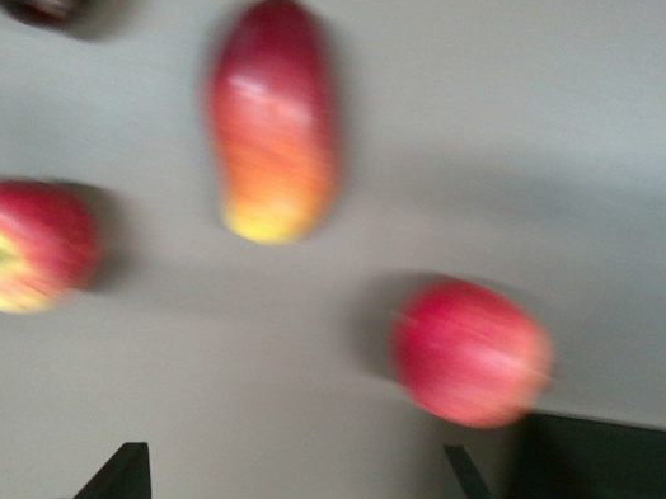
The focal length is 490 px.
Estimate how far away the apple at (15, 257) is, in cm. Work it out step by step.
Real size ≈ 6.9 cm
Endpoints: (15, 180), (15, 312)
Size in pixels = 312 − 180 = 132 px
Depth = focal length × real size / size in pixels = 490 × 6.9 / 132 = 25.6 cm
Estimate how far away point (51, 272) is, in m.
0.26
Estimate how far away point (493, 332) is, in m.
0.24
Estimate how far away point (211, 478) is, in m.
0.36
